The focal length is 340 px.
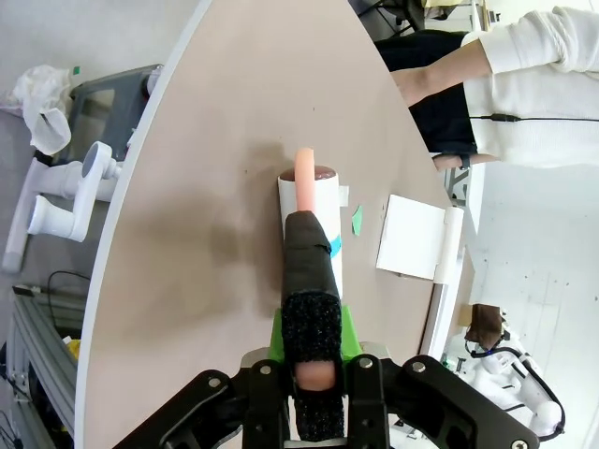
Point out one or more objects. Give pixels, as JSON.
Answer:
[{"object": "roll", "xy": [327, 210]}]

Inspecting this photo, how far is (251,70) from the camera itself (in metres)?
0.21

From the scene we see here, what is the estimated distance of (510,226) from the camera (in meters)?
3.80

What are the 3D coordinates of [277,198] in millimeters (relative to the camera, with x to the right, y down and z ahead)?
(-22, -33, 256)

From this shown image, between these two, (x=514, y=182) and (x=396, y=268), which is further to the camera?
(x=514, y=182)

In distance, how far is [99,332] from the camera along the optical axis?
5.92 inches

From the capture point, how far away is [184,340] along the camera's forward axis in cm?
20.1

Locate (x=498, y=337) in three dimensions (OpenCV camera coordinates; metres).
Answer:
(0.698, 0.345, 1.060)

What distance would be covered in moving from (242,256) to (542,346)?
14.267 feet

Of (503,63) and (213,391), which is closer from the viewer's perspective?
(213,391)

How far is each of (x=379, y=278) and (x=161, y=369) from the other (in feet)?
1.12

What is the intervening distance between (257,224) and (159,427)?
178 millimetres

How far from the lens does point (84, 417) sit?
0.465 ft

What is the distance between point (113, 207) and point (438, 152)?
0.76 metres

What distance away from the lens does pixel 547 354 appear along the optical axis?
3.17 meters

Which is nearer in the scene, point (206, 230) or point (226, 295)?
point (206, 230)

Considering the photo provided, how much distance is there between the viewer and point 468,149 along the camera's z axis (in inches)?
27.47

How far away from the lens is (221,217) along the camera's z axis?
0.697 feet
